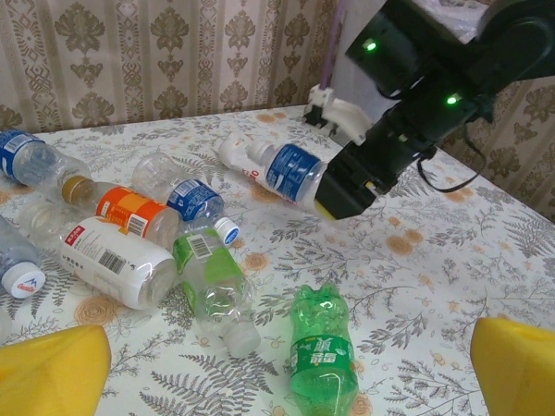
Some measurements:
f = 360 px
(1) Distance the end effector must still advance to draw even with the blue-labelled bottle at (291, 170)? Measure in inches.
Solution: Roughly 13.9 in
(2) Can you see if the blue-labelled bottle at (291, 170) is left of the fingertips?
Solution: No
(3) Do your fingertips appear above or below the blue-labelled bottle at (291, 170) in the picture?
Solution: Below
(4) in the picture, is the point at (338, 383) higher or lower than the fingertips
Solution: Lower
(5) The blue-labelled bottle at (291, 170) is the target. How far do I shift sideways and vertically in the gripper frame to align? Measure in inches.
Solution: Right: 0.4 in, down: 3.2 in
